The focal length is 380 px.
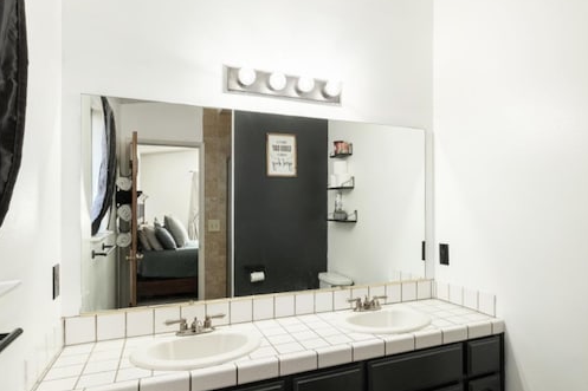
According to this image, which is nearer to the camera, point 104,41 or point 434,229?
point 104,41

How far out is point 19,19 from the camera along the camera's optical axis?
2.66 feet

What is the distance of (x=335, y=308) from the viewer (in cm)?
198

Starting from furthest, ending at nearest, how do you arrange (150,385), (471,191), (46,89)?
(471,191) → (46,89) → (150,385)

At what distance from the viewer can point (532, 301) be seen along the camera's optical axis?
160 centimetres

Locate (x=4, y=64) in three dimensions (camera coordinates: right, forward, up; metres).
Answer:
(-0.56, 0.78, 0.25)

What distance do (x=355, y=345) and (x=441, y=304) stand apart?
86 cm

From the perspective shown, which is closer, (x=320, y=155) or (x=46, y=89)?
(x=46, y=89)

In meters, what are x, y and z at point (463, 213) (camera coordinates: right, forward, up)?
(0.93, 2.00, -0.10)

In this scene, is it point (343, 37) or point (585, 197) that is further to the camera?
point (343, 37)

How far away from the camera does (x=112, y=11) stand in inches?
67.8

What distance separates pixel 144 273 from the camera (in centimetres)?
173

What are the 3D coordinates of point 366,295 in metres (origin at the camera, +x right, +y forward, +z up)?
(0.40, 2.04, -0.56)

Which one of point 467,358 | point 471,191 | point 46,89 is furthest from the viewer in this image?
point 471,191

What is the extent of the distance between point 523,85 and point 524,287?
93 cm

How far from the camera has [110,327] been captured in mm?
1601

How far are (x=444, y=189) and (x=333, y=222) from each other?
27.0 inches

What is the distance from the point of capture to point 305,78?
6.51 ft

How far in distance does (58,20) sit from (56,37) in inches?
4.1

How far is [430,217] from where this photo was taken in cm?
221

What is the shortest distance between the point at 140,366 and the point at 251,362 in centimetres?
37

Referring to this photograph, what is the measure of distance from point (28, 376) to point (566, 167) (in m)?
2.04

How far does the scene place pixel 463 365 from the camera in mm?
1623
